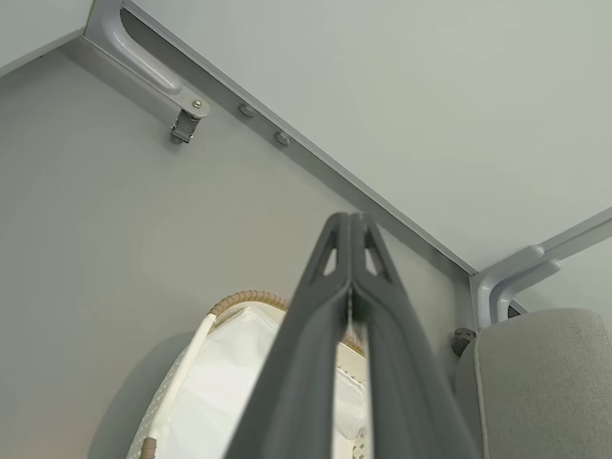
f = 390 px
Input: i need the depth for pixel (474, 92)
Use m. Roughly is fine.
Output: Looks like 0.69 m.
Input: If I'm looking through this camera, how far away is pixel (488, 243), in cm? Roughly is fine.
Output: Its depth is about 90 cm.
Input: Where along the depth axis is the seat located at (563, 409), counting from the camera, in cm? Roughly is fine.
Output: I'd estimate 54 cm.
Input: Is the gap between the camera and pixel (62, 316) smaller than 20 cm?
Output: No.
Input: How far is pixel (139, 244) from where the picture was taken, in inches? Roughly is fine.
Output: 24 in.
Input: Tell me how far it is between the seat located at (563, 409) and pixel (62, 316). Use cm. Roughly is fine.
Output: Just about 70 cm.
